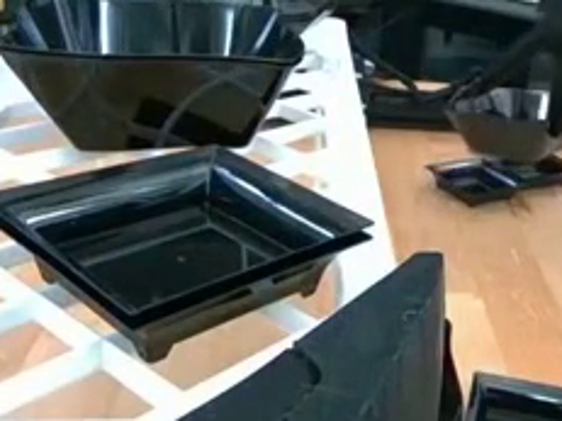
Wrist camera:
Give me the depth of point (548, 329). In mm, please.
Roughly 434 mm.
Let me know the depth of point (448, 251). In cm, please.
Its depth is about 53.2 cm.
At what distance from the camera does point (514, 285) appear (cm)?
Looks like 48.9 cm.
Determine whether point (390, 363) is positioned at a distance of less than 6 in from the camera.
yes
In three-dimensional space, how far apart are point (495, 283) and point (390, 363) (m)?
It comes to 0.436 m.
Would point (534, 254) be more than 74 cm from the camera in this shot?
no
